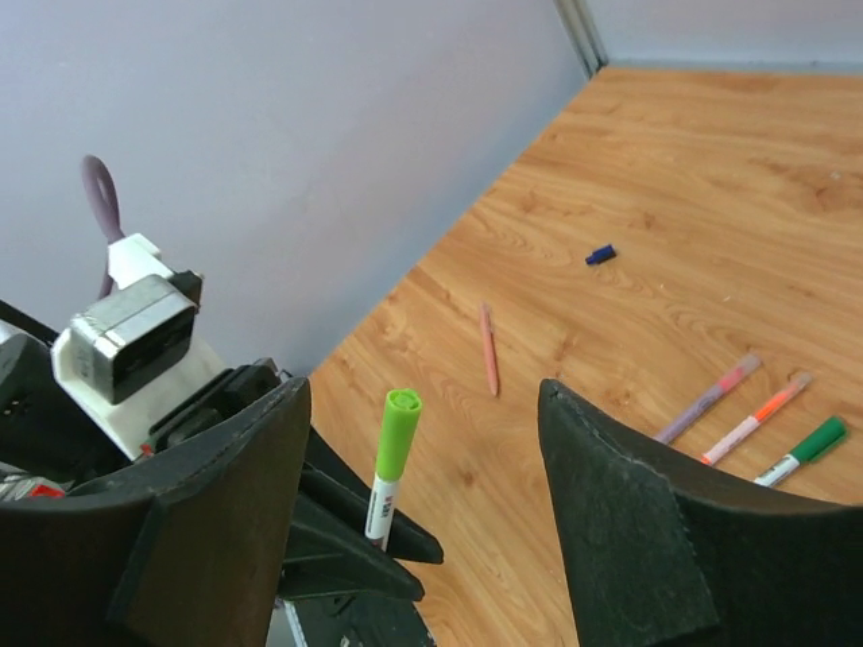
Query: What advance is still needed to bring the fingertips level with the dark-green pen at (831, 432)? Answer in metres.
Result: 0.098m
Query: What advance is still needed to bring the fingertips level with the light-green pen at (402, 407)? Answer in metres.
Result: 0.007m
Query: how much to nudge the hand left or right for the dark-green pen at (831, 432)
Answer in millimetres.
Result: Right 296mm
